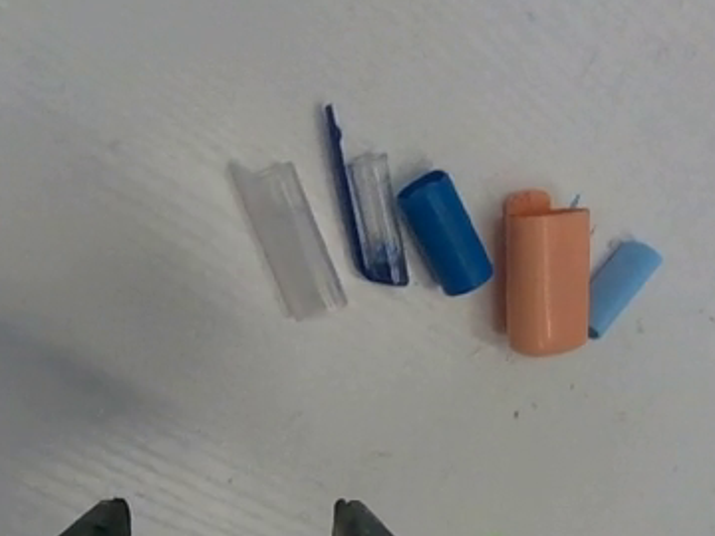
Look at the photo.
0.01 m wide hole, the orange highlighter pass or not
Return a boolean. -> False
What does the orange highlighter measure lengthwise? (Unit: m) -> Approx. 0.046 m.
